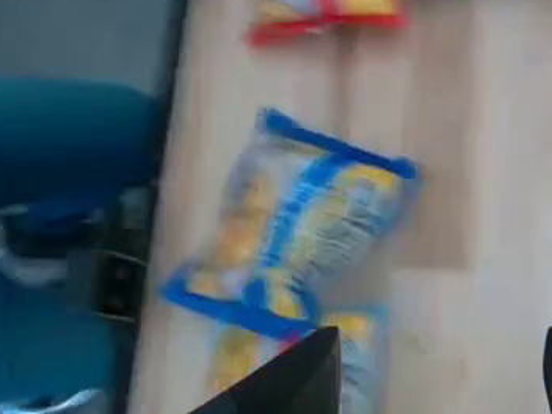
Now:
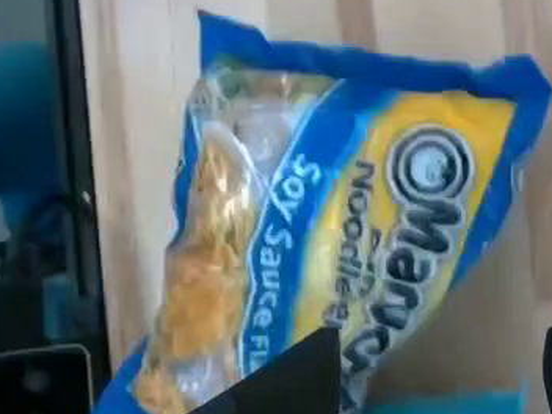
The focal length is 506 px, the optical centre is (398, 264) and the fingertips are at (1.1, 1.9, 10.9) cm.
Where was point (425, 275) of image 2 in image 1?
[355, 238]
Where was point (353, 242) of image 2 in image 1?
[323, 220]
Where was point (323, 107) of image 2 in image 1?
[319, 161]
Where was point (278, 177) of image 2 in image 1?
[291, 187]
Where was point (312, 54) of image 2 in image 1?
[318, 137]
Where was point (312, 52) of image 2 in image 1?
[319, 136]
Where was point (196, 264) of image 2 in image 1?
[238, 221]
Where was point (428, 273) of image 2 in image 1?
[357, 238]
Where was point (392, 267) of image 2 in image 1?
[340, 233]
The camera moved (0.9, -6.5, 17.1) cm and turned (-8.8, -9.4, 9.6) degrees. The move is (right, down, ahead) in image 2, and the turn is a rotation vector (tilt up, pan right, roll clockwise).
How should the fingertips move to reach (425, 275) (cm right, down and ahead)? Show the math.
Same point in image 1: (355, 238)
Lens distortion: small
With the camera's turn undone = (355, 238) rotated by (8.8, 9.4, -9.6) degrees = (428, 160)
Shift in y = 160 − 275 = -115 px
Pixels from centre = 160 − 264 = -104 px
Depth = (focal length × move down − pixels from centre × move ahead) / shift = (506 × (-6.5) − (-104) × 17.1) / (-115) = (-3289 − (-1778.4)) / (-115) = -1510.6 / (-115) = 13.1 cm
Right of the camera = (x − centre x) × depth / focal length = (425 − 398) × 13.1 / 506 = 0.7 cm
Down from the camera = (y − centre y) × depth / focal length = (275 − 264) × 13.1 / 506 = 0.3 cm
Offset = (right, down, depth) − fingertips = (0.7, 0.3, 13.1) − (1.1, 1.9, 10.9) = (-0.4, -1.6, 2.2) cm
Between the fingers? no
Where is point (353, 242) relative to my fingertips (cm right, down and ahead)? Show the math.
Same point in image 1: (323, 220)
Lens distortion: small
With the camera's turn undone = (323, 220) rotated by (8.8, 9.4, -9.6) degrees = (393, 148)
Shift in y = 148 − 242 = -94 px
Pixels from centre = 148 − 264 = -116 px
Depth = (focal length × move down − pixels from centre × move ahead) / shift = (506 × (-6.5) − (-116) × 17.1) / (-94) = (-3289 − (-1983.6)) / (-94) = -1305.4 / (-94) = 13.9 cm
Right of the camera = (x − centre x) × depth / focal length = (353 − 398) × 13.9 / 506 = -1.2 cm
Down from the camera = (y − centre y) × depth / focal length = (242 − 264) × 13.9 / 506 = -0.6 cm
Offset = (right, down, depth) − fingertips = (-1.2, -0.6, 13.9) − (1.1, 1.9, 10.9) = (-2.3, -2.5, 3.0) cm
Between the fingers? no
